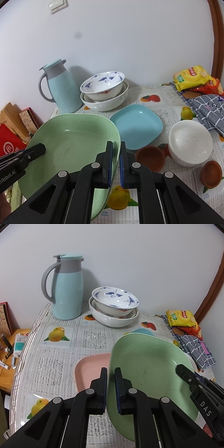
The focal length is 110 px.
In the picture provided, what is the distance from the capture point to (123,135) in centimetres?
30.2

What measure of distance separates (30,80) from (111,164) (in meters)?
0.691

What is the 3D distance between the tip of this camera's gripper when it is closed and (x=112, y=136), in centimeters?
1.4

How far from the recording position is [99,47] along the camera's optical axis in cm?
40.8

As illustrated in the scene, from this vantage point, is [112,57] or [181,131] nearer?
[181,131]

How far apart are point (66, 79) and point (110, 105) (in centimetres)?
21.2

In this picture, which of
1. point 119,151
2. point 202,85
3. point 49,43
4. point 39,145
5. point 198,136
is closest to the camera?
point 119,151

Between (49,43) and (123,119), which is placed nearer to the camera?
(123,119)

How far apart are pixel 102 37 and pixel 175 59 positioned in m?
0.362

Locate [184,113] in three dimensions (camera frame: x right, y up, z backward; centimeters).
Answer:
(25.3, -0.1, -31.1)

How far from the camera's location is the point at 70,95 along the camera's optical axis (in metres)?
0.422

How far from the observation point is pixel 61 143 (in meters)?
0.154

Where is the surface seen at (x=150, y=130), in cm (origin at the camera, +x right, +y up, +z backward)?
(11.2, -5.4, -28.9)

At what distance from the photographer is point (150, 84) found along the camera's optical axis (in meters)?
0.505

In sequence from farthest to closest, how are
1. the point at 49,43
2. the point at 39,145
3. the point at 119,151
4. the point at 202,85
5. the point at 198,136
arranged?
the point at 49,43 > the point at 202,85 > the point at 198,136 > the point at 39,145 > the point at 119,151

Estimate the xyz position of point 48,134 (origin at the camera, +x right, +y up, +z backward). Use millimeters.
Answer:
(-110, -37, -159)

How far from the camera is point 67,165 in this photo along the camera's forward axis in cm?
12.8

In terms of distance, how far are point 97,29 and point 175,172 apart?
22.44 inches

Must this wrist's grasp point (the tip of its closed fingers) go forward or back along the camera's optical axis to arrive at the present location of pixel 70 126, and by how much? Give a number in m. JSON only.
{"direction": "forward", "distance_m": 0.040}

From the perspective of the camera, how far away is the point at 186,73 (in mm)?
362

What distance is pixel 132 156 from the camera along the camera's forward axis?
0.090 metres

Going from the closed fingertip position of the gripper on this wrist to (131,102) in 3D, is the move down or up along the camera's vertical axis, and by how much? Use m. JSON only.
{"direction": "up", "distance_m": 0.080}

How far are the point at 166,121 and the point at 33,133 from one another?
91.5 centimetres

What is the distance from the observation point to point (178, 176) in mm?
181

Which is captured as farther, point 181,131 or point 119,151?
point 181,131

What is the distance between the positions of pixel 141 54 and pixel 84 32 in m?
0.278

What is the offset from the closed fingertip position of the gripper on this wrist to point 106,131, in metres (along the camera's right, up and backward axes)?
(-0.014, 0.017, -0.016)
